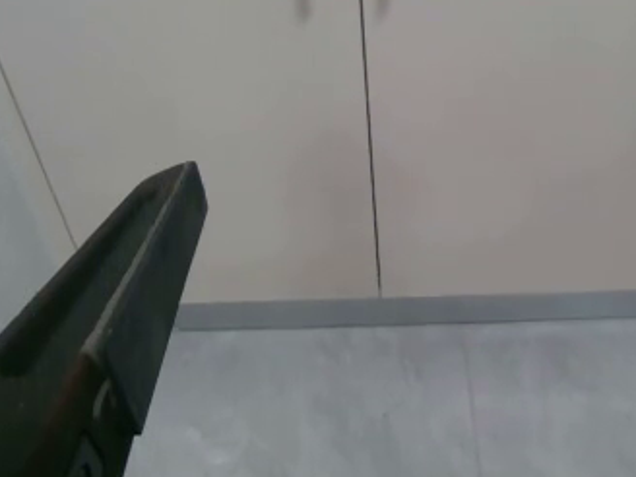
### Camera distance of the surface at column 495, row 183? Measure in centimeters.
77.7 centimeters

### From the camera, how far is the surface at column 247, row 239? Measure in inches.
34.2 inches

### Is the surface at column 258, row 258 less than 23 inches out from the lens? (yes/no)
No

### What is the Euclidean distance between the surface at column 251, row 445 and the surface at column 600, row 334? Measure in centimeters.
55.0 centimeters

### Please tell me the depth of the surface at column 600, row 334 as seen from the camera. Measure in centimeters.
95.4 centimeters

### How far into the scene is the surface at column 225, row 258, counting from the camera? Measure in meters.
0.894 meters

